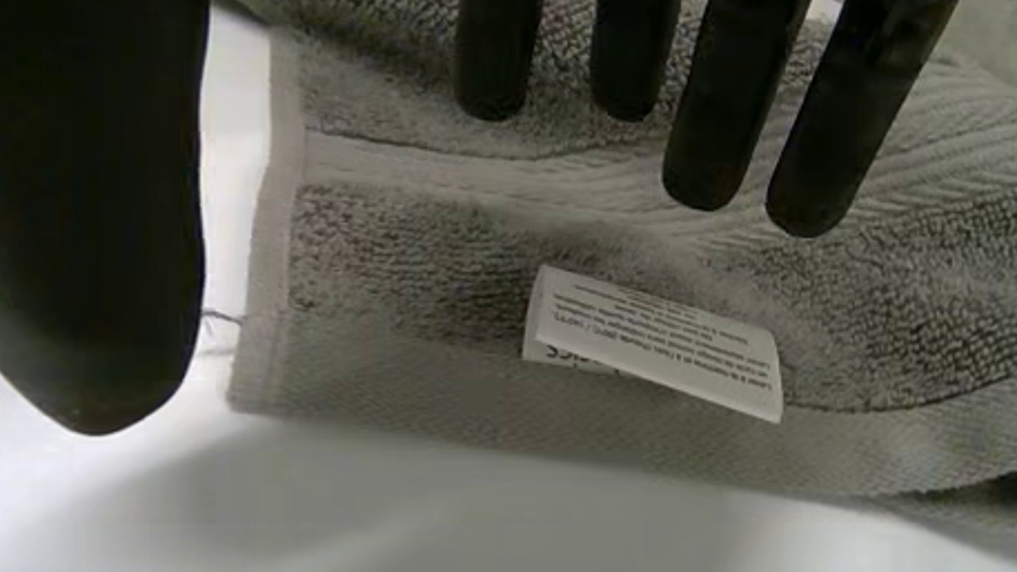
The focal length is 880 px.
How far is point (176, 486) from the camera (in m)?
0.149
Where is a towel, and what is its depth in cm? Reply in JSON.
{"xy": [993, 334], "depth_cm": 17.9}
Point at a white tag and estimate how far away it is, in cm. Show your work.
Location: (586, 323)
Edge pixels: (527, 310), (780, 375)
Span in pixels = √((780 - 527)² + (375 - 310)²) = 261 px
Real span ≈ 4.7 cm
Distance = focal length · real span / span in pixels = 880 · 4.7 / 261 = 15.8 cm
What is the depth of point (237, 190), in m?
0.206
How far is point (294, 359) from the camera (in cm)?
16.3
